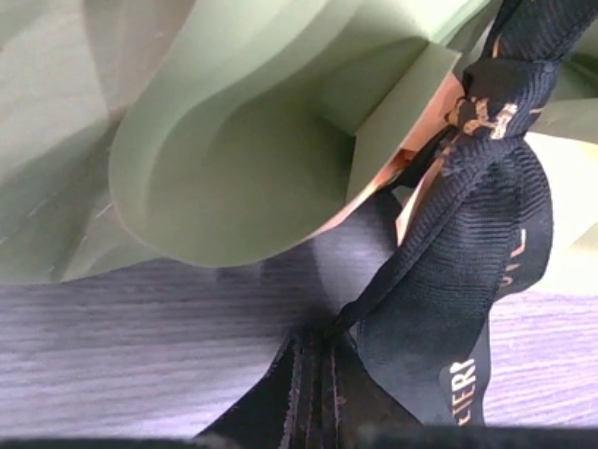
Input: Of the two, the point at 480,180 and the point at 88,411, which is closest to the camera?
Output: the point at 480,180
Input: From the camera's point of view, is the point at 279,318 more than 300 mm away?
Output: no
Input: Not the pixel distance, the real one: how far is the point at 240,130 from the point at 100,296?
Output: 45 mm
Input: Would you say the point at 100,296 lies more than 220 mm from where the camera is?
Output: no
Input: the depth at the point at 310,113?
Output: 116 mm
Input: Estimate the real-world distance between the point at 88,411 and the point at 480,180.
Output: 97 mm
